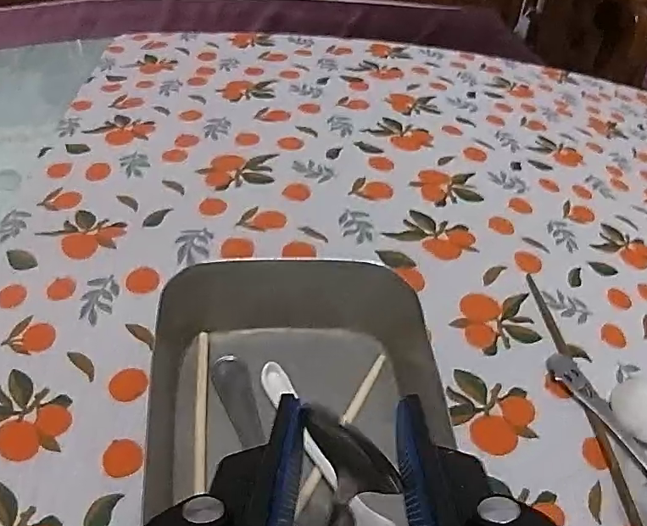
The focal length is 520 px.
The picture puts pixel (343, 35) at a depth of 934mm.
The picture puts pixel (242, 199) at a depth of 373mm.
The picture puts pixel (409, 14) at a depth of 1053mm.
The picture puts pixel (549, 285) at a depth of 343mm.
